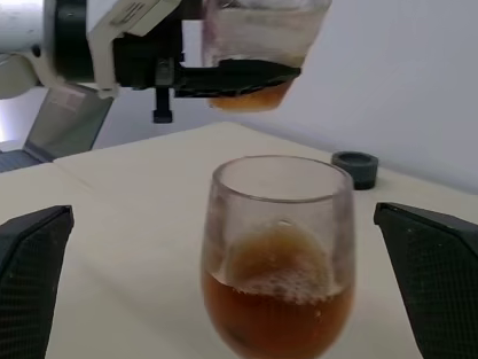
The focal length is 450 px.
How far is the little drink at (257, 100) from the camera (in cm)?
25.7
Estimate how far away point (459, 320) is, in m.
0.074
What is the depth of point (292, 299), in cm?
17.5
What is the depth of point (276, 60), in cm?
23.7
